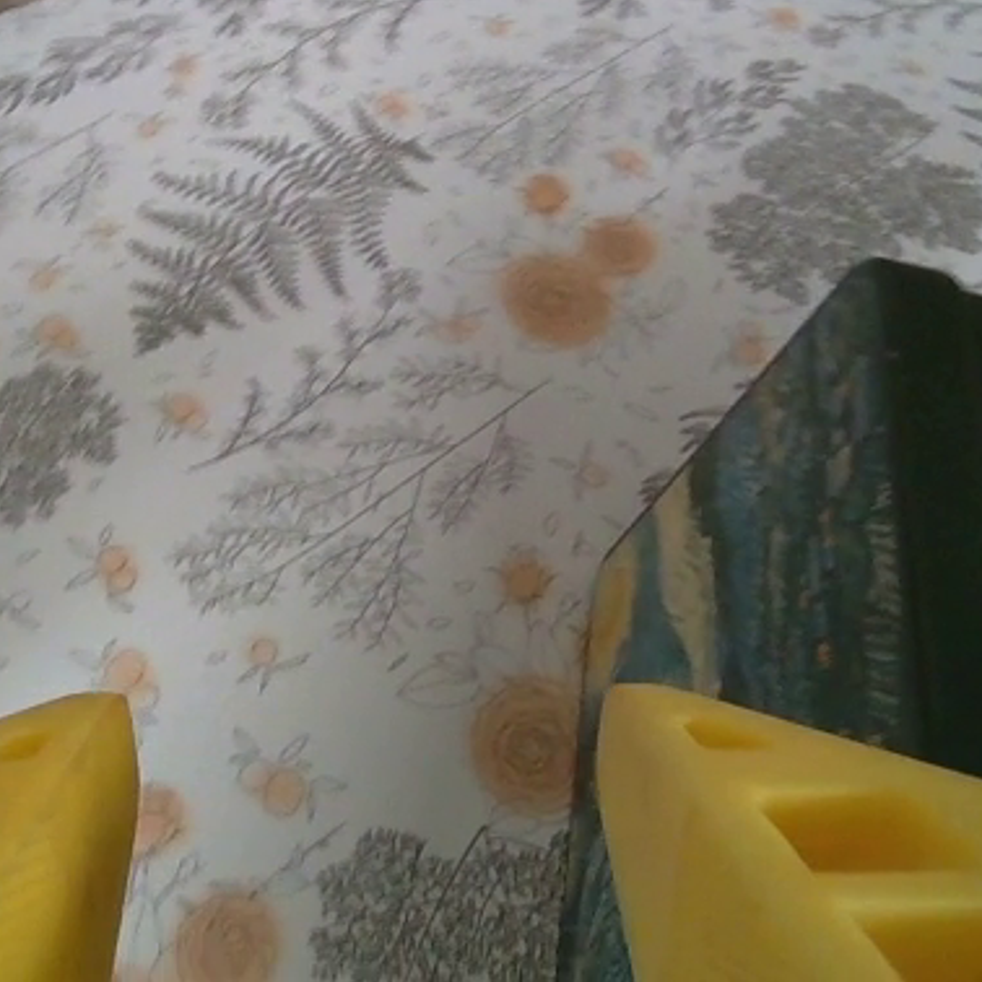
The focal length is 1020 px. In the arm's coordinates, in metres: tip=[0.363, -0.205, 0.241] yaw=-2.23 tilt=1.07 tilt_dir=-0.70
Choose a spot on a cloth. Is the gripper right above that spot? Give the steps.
Cloth: pixel (289, 258)
Spot straight below the gripper: (306, 961)
Error right in the image ~ -0.012 m
Error up in the image ~ 0.245 m
Image right, in the arm's axes = (cos(yaw), sin(yaw)) = (cos(-2.23), sin(-2.23)) = (-0.612, -0.790)
Image up, in the arm's axes = (-sin(yaw), cos(yaw)) = (0.790, -0.612)
Move = error right * image right + error up * image up = -0.012 * (-0.612, -0.790) + 0.245 * (0.790, -0.612) = (0.201, -0.140) m
Target = tip + move = (0.363, -0.205) + (0.201, -0.140) = (0.564, -0.345) m
Length of the move = sqrt(0.201**2 + (-0.140)**2) = 0.245 m
Lined up (within 0.02 m)? 0.245 >= 0.02, so no
